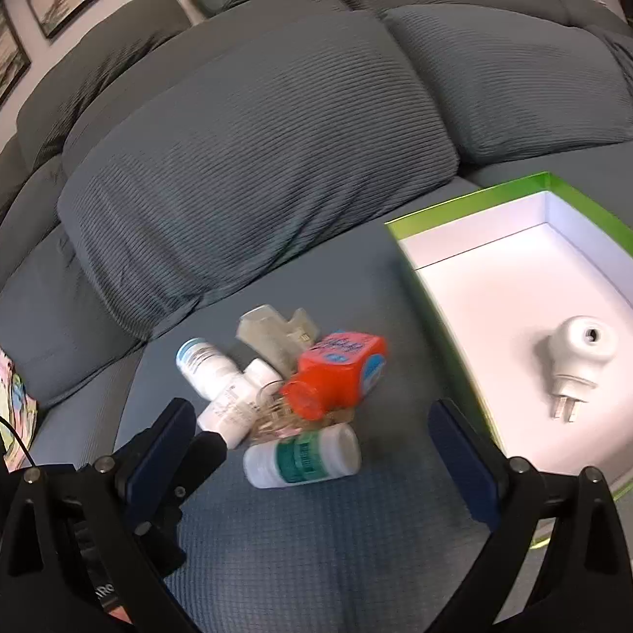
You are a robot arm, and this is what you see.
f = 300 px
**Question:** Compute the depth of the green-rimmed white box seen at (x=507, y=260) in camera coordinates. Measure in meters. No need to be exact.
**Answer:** ~0.26 m

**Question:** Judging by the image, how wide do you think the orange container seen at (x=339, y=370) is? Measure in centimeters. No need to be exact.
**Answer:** ~6 cm

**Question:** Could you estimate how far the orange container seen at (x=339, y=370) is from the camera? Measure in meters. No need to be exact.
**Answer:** ~0.20 m

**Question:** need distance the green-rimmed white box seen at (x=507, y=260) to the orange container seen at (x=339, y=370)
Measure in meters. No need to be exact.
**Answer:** ~0.21 m

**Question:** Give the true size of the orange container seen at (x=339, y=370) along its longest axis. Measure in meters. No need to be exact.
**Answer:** ~0.09 m

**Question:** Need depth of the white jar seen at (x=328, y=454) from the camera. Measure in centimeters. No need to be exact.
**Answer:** ~18 cm

